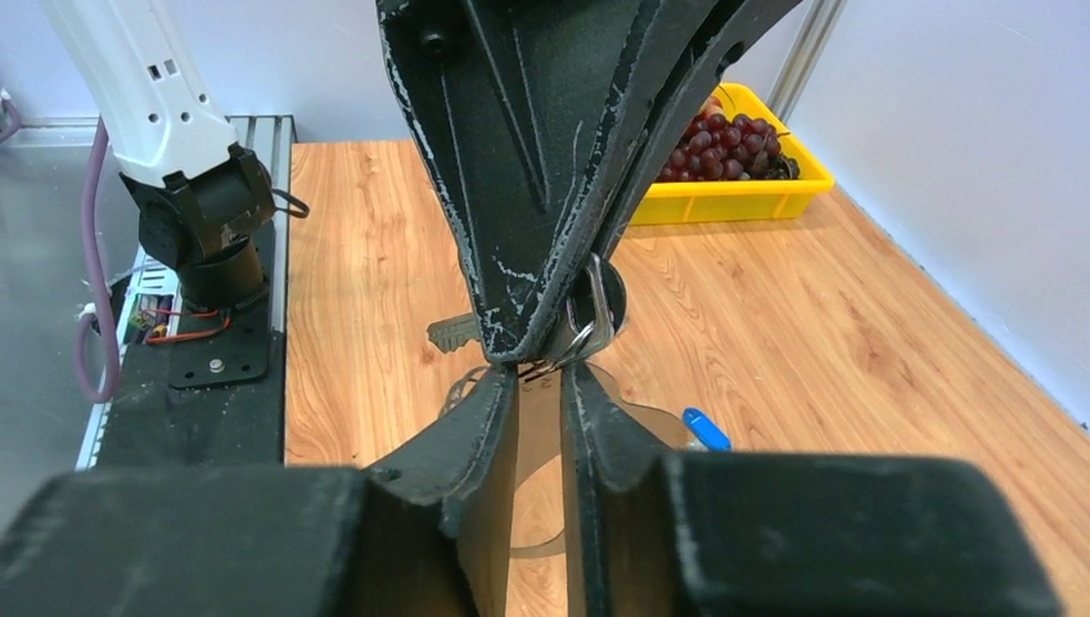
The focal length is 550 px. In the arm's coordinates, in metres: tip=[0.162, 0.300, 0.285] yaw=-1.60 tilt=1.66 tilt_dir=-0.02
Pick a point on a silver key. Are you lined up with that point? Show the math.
Silver key: at (450, 334)
Going straight down, the gripper lands at: (517, 372)
Offset right in the picture: about -0.019 m
Offset up in the picture: about 0.000 m
Picture right, in the arm's axes = (cos(yaw), sin(yaw)) = (cos(-1.60), sin(-1.60)) = (-0.029, -1.000)
Picture up, in the arm's axes = (-sin(yaw), cos(yaw)) = (1.000, -0.029)
Move = offset right * picture right + offset up * picture up = -0.019 * (-0.029, -1.000) + 0.000 * (1.000, -0.029) = (0.001, 0.019) m
New position = tip + move = (0.162, 0.300) + (0.001, 0.019) = (0.163, 0.319) m
Length of the move = sqrt(0.001^2 + 0.019^2) = 0.019 m
Lined up (within 0.02 m)? 0.019 < 0.02, so yes
